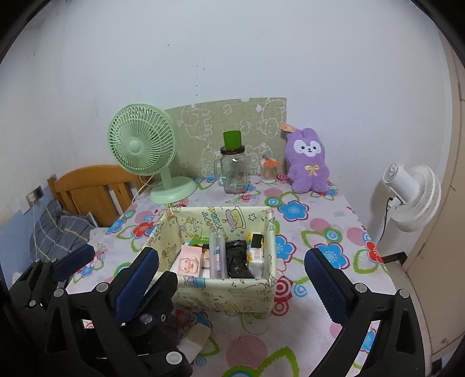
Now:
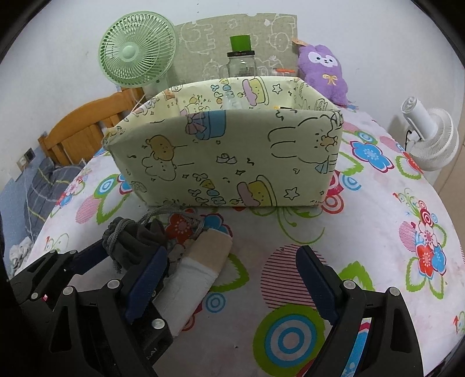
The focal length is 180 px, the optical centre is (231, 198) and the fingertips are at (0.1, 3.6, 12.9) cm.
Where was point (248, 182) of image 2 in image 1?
[220, 303]
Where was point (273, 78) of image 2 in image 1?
[250, 208]
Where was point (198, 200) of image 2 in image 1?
[192, 305]
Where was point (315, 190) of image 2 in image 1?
[262, 307]
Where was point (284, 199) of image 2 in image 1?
[244, 310]
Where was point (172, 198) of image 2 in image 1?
[177, 302]
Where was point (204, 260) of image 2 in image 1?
[195, 340]
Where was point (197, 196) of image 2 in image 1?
[191, 304]
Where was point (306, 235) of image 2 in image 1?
[256, 329]
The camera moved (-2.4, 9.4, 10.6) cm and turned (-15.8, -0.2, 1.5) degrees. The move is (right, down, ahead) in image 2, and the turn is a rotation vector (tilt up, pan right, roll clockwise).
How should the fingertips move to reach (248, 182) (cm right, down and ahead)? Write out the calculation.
Same point in image 1: (220, 303)
Lens distortion: too large to triangulate
Depth ≈ 14.6 cm
Right of the camera = (x - centre x) × depth / focal length = (248 - 231) × 14.6 / 180 = 1.4 cm
Down from the camera = (y - centre y) × depth / focal length = (182 - 198) × 14.6 / 180 = -1.3 cm
From the fingertips = (right, down, depth) - fingertips = (1.4, -1.3, 14.6) - (0.1, 3.6, 12.9) = (1.3, -4.9, 1.7) cm
If I closed now, would that point be between the fingertips? no
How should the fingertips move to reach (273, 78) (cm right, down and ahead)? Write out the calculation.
Same point in image 1: (250, 208)
Lens distortion: too large to triangulate
Depth ≈ 19.6 cm
Right of the camera ≈ 5.7 cm
Down from the camera ≈ -16.2 cm
From the fingertips = (right, down, depth) - fingertips = (5.7, -16.2, 19.6) - (0.1, 3.6, 12.9) = (5.6, -19.8, 6.7) cm
If I closed now, would that point be between the fingertips? no
